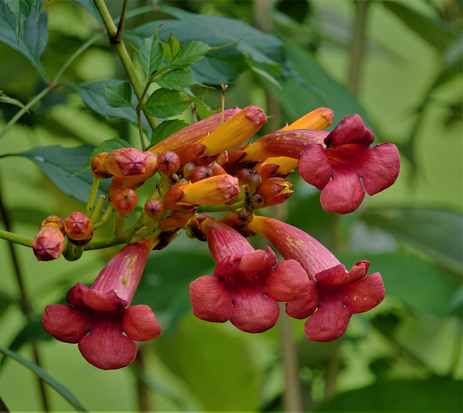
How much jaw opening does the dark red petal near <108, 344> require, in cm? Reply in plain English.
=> The span of the dark red petal near <108, 344> from edge to edge is 2.2cm.
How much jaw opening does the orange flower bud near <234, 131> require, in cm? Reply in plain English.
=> The span of the orange flower bud near <234, 131> from edge to edge is 1.0cm.
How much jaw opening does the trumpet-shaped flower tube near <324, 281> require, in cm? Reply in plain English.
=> The span of the trumpet-shaped flower tube near <324, 281> from edge to edge is 3.8cm.
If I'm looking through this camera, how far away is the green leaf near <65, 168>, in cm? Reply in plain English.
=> Along the camera's viewing axis, the green leaf near <65, 168> is 34.5cm out.
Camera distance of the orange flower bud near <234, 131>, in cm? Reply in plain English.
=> From where the picture was taken, the orange flower bud near <234, 131> is about 28.6cm away.
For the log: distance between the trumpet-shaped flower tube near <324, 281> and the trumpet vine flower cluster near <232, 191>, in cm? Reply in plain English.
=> Measured point to point, the trumpet-shaped flower tube near <324, 281> and the trumpet vine flower cluster near <232, 191> are 5.5cm apart.
